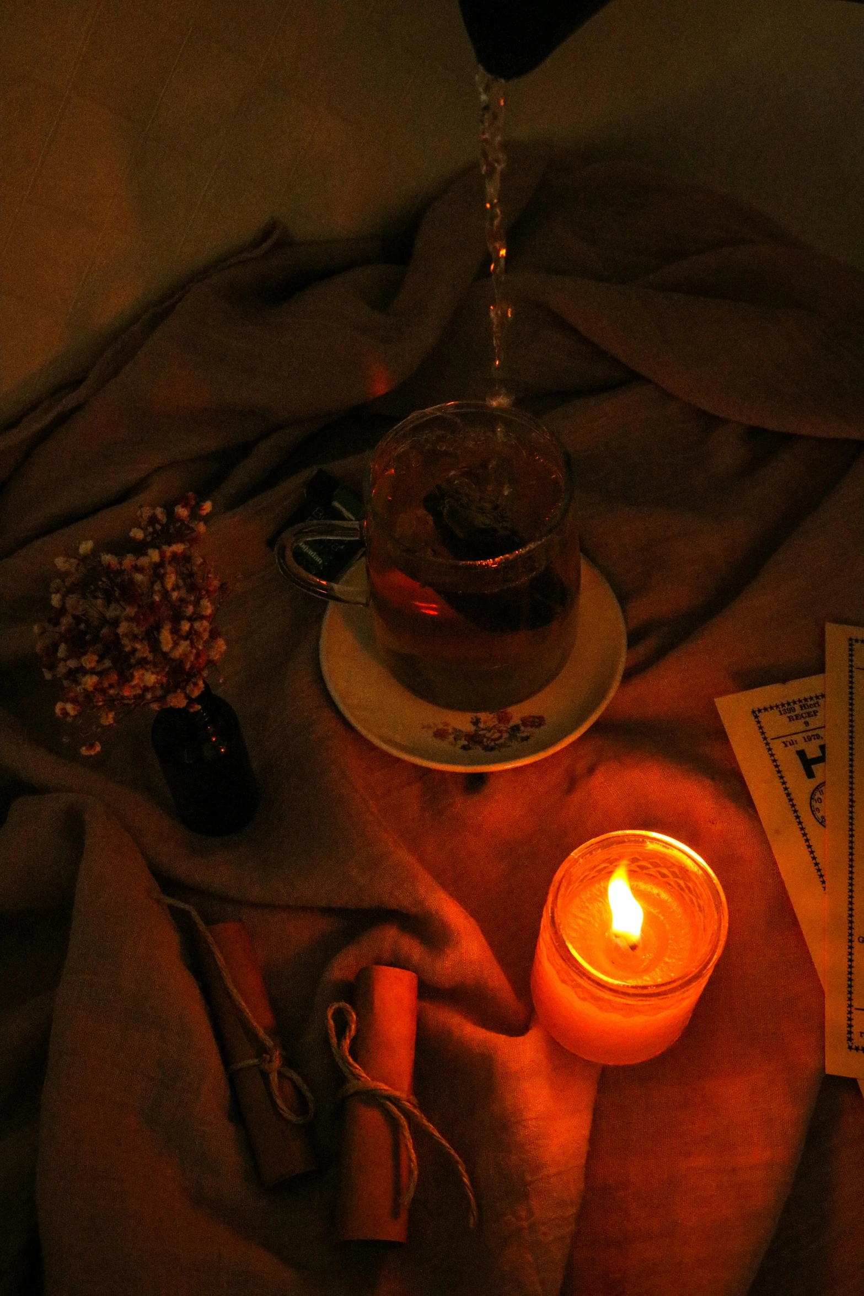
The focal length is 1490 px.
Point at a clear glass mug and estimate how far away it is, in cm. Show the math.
Pixel: (462, 556)
Edges: (450, 403), (476, 709)
Apparent span = sqrt((476 - 450)^2 + (709 - 403)^2) = 307 px
Actual span ≈ 12.3 cm
Distance = focal length * actual span / apparent span = 1490 * 12.3 / 307 = 59.7 cm
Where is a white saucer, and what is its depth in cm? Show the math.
Pixel: (446, 726)
Edges: (332, 695), (620, 682)
Apparent span = sqrt((620 - 332)^2 + (695 - 682)^2) = 288 px
Actual span ≈ 12.1 cm
Distance = focal length * actual span / apparent span = 1490 * 12.1 / 288 = 62.6 cm
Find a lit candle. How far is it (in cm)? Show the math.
Pixel: (627, 946)
Edges: (588, 1058), (664, 837)
Apparent span = sqrt((664 - 588)^2 + (1058 - 837)^2) = 234 px
Actual span ≈ 8.5 cm
Distance = focal length * actual span / apparent span = 1490 * 8.5 / 234 = 54.1 cm
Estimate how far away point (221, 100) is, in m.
0.663
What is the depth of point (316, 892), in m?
0.588
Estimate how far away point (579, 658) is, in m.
0.641
